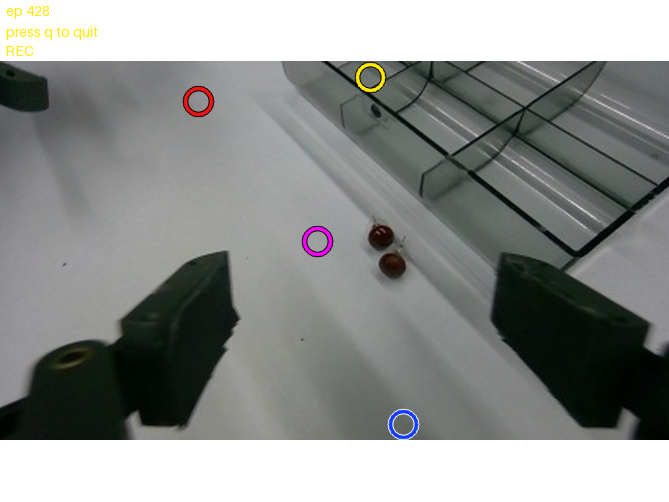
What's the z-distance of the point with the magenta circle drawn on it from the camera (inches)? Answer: 6.4 inches
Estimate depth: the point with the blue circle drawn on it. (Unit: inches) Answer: 4.8 inches
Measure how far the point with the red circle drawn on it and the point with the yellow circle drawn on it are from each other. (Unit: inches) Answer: 4.5 inches
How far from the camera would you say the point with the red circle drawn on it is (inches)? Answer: 9.0 inches
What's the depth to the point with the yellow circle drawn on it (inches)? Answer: 8.5 inches
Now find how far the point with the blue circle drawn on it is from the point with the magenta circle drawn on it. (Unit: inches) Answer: 3.3 inches
